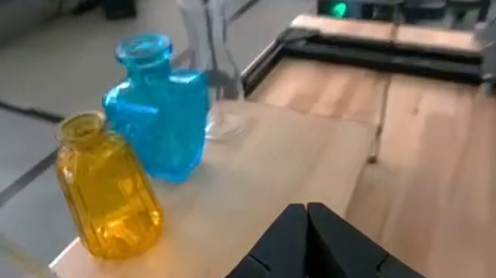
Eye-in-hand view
30 millimetres: is the amber vase near <108, 191> wider than that?
Answer:
Yes.
Could you tell me how long the amber vase near <108, 191> is in the real world?
Answer:
115 millimetres, roughly.
